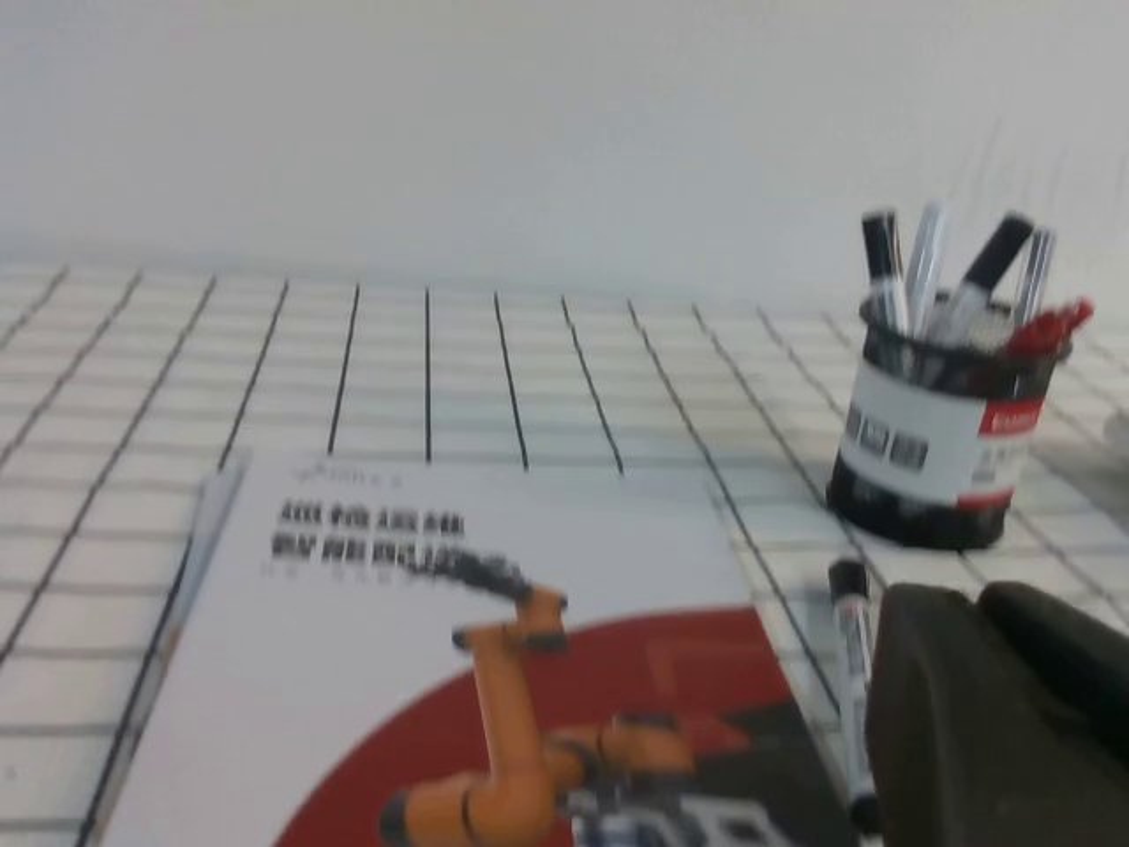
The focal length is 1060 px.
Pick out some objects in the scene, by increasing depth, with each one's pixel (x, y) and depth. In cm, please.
1. white book: [316, 676], 36.1 cm
2. red marker: [1048, 330], 43.3 cm
3. black pen holder: [935, 440], 46.2 cm

